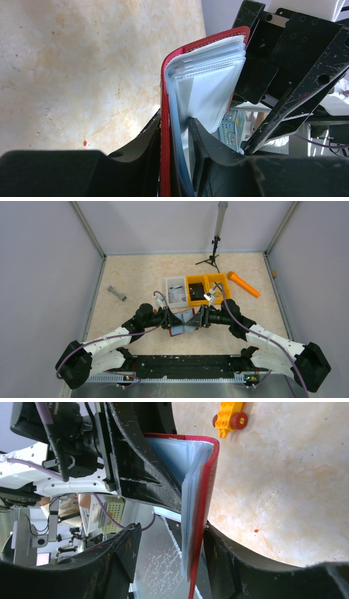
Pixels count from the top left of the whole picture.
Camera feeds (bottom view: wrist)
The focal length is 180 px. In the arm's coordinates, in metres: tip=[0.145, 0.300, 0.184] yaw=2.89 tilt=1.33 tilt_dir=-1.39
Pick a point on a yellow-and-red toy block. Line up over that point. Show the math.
Yellow-and-red toy block: at (229, 414)
Spot straight below the gripper: (282, 530)
Gap right in the image ≈ -0.043 m
Gap up in the image ≈ 0.190 m
Image right, in the arm's axes = (cos(yaw), sin(yaw)) = (cos(2.89), sin(2.89)) = (-0.969, 0.249)
Image up, in the arm's axes = (-sin(yaw), cos(yaw)) = (-0.249, -0.969)
Move = gap right · image right + gap up · image up = -0.043 · (-0.969, 0.249) + 0.190 · (-0.249, -0.969) = (-0.006, -0.195) m
New position = tip + move = (0.145, 0.300) + (-0.006, -0.195) = (0.139, 0.105) m
Length of the move = √((-0.006)² + (-0.195)²) = 0.195 m
Already lined up (within 0.02 m)? 0.195 ≥ 0.02, so no
